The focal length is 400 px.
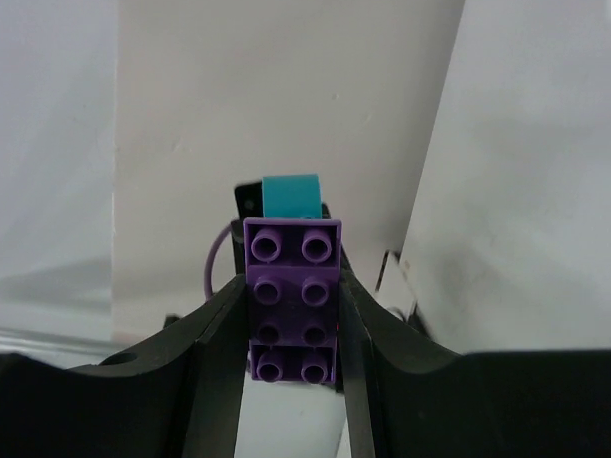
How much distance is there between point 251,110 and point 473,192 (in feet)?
1.344

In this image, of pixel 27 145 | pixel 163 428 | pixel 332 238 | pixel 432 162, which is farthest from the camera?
pixel 27 145

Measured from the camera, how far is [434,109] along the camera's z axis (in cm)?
70.7

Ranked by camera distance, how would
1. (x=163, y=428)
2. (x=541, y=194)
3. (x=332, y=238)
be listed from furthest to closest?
(x=541, y=194), (x=332, y=238), (x=163, y=428)

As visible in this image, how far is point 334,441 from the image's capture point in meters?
1.033

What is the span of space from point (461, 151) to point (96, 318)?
80.5 centimetres

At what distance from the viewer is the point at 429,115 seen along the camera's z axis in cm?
71.0

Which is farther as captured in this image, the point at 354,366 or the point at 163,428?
the point at 354,366

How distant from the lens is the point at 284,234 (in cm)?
13.2

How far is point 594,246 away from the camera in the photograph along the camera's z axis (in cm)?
27.6

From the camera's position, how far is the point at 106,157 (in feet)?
2.451

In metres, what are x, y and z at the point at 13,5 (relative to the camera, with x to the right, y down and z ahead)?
(-0.486, -0.372, 0.654)

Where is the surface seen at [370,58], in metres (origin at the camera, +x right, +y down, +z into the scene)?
(0.112, -0.294, 0.677)

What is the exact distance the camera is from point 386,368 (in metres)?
0.059

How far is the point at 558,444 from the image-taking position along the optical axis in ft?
0.095

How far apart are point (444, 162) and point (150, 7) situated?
0.533 m

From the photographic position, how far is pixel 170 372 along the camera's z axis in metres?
0.063

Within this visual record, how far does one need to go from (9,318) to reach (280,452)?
2.379 ft

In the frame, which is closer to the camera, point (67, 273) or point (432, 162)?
point (432, 162)

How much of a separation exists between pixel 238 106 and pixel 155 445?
0.690m

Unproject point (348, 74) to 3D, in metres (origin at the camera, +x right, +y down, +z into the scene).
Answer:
(0.075, -0.269, 0.685)

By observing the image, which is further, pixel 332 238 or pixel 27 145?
pixel 27 145

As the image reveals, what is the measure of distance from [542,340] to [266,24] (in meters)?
0.605
